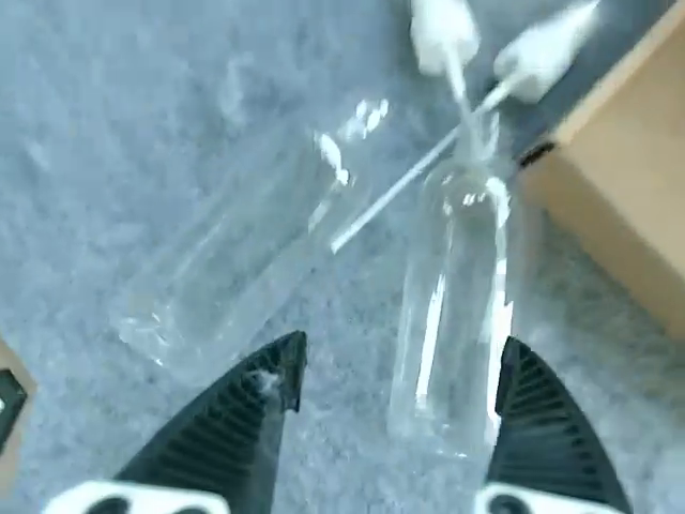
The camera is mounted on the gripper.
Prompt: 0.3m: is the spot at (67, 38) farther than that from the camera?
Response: no

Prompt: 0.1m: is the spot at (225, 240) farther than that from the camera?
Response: yes

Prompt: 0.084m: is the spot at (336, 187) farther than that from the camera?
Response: yes

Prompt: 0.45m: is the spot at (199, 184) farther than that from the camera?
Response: no

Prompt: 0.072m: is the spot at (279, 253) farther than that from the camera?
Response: yes

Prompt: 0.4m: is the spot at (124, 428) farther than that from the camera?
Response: no

